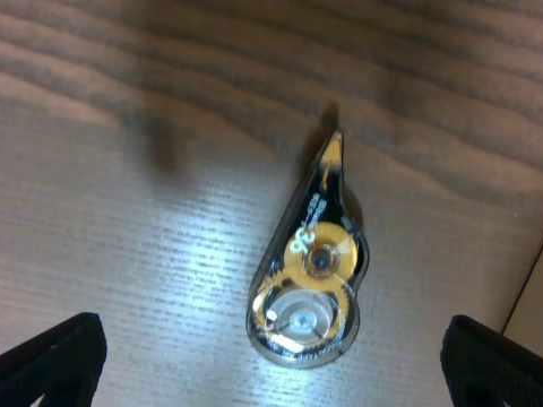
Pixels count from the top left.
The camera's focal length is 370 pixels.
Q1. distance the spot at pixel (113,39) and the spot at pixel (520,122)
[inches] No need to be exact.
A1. Around 6 inches, point to point.

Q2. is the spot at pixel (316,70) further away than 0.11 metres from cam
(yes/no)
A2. yes

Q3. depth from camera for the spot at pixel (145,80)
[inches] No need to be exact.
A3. I'd estimate 5 inches.

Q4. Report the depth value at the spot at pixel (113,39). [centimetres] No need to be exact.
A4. 13 centimetres or so.

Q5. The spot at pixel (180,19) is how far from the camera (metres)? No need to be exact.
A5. Roughly 0.13 metres.

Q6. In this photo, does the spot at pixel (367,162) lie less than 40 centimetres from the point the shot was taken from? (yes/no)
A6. yes

